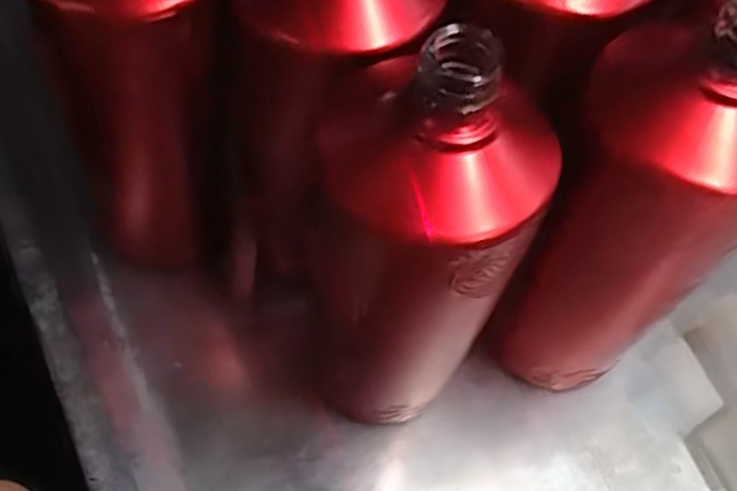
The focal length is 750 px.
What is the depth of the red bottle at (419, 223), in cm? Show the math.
Edges: (503, 55), (323, 375)
Real size: about 15.7 cm
Size in the image = sqrt((503 - 323)^2 + (375 - 55)^2) = 367 px
Depth = focal length * real size / size in the image = 750 * 15.7 / 367 = 32.1 cm
